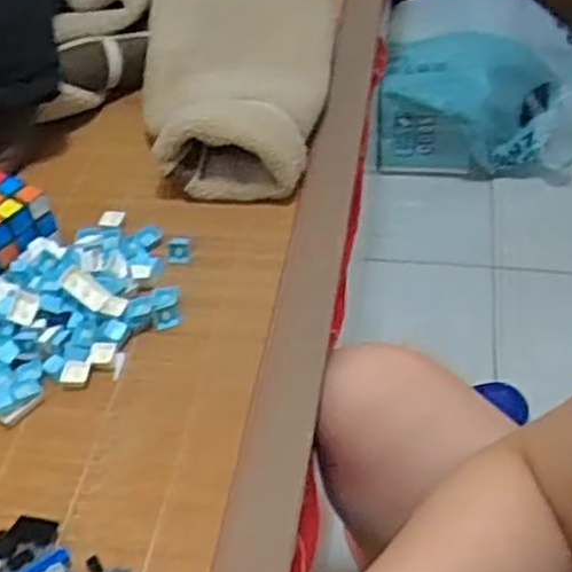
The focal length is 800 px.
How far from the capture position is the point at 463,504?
0.380m

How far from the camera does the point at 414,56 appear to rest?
144.2cm

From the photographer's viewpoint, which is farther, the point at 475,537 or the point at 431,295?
the point at 431,295

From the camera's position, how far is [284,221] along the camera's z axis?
69.6cm

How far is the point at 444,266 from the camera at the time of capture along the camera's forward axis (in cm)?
132.4

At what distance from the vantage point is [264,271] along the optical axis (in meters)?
0.655

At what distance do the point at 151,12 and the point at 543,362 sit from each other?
2.691ft

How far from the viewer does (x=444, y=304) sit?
1.306 m

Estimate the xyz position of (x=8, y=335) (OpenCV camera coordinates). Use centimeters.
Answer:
(-20.7, 3.7, 60.1)

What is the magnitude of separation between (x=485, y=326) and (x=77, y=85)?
2.560ft

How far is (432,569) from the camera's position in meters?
0.356

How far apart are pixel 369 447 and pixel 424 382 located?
0.062m

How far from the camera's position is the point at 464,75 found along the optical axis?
1.387 metres

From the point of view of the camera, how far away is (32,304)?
613mm

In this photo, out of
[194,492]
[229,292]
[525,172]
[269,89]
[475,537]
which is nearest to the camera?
[475,537]

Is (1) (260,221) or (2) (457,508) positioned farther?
(1) (260,221)

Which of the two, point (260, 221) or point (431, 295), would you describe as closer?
point (260, 221)

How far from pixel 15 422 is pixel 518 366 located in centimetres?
91.7

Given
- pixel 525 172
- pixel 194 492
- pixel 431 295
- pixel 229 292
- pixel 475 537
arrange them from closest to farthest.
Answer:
pixel 475 537
pixel 194 492
pixel 229 292
pixel 431 295
pixel 525 172

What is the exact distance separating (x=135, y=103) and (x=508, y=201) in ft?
2.675

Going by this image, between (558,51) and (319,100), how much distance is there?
93.4cm

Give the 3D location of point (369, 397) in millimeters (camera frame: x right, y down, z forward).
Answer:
(59, 79, 560)

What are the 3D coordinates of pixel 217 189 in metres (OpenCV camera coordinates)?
(-0.061, -0.086, 0.713)
